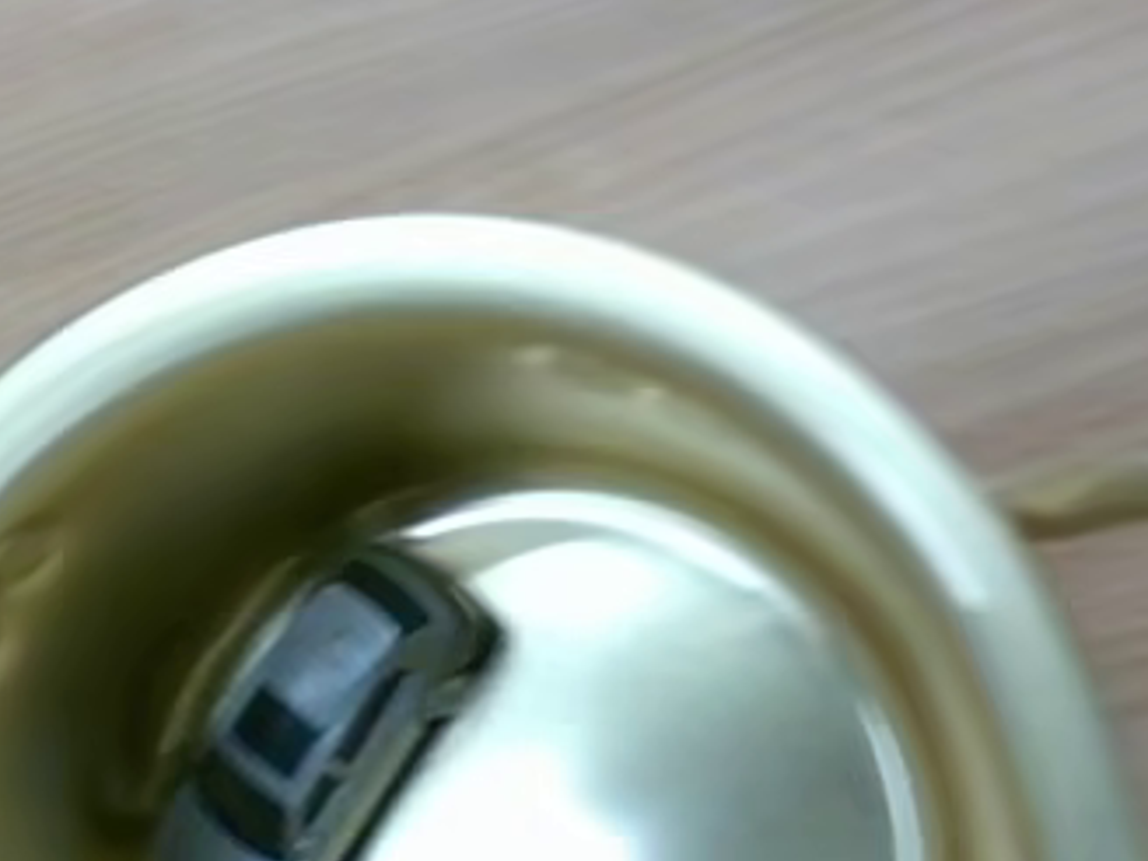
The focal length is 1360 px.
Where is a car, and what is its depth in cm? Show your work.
Location: (323, 729)
Opposite edges: (226, 686), (392, 797)
Size in the image = √((392 − 226)² + (797 − 686)²) = 200 px
Real size ≈ 3.1 cm
Distance from the camera = focal length × real size ÷ size in the image = 1360 × 3.1 ÷ 200 = 21.1 cm
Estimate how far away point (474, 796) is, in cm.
21.8
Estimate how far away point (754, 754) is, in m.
0.21
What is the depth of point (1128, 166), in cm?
20.4
